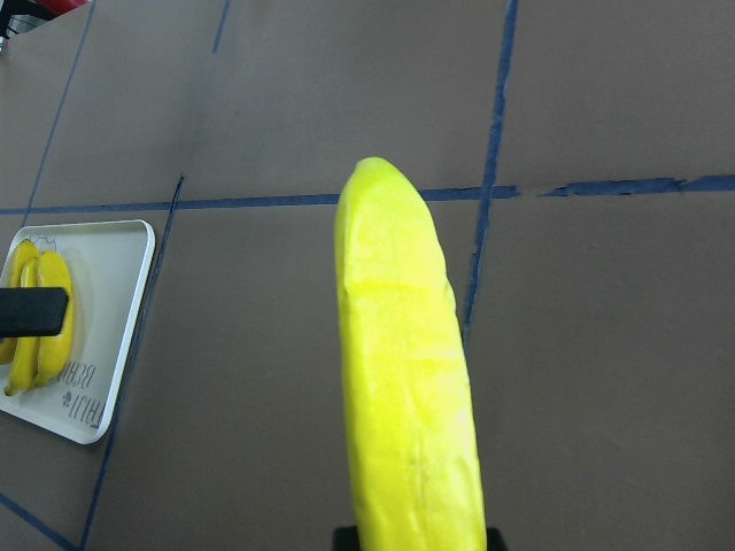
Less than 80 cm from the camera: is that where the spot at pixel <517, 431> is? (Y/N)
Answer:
Y.
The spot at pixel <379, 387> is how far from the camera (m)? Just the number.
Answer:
0.138
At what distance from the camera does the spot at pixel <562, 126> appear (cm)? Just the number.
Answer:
38.8
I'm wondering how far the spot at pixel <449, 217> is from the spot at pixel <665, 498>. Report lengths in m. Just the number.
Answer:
0.235
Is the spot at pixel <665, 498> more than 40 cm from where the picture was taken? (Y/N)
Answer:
N.
